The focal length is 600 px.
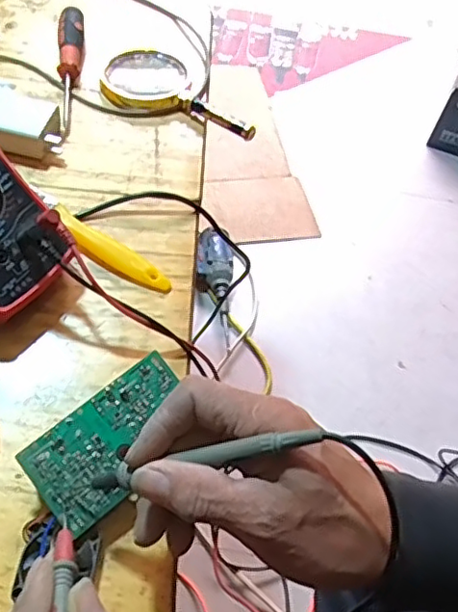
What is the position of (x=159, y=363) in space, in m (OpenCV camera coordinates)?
(-0.042, 0.035, 0.368)

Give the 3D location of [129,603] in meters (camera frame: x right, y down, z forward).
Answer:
(-0.054, 0.159, 0.334)

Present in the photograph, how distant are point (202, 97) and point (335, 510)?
0.422m

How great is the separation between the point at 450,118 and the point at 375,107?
23.7cm

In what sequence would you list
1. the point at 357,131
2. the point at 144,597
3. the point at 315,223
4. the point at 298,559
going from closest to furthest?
the point at 298,559 < the point at 144,597 < the point at 315,223 < the point at 357,131

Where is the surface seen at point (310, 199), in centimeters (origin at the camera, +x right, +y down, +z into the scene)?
(17.5, -22.8, 130.1)

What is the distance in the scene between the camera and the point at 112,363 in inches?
16.23

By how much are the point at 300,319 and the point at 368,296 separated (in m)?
0.155

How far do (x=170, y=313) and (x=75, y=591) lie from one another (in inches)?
8.07

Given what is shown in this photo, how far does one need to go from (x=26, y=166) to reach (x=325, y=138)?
107.4 cm

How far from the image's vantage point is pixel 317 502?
285mm

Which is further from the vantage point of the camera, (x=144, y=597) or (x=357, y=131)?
(x=357, y=131)

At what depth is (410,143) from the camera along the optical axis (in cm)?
143.3

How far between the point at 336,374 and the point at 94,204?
68.0 cm

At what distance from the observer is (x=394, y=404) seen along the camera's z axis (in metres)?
1.053

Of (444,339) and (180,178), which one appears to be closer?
(180,178)

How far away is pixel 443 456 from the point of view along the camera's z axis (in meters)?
0.986

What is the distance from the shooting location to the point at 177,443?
0.312 meters

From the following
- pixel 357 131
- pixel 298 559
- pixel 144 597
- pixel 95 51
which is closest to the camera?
pixel 298 559

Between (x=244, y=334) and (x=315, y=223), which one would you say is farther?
(x=315, y=223)

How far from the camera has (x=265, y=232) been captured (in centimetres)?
122.9

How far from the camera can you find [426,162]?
1.425m

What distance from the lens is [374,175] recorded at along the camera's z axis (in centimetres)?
138.6
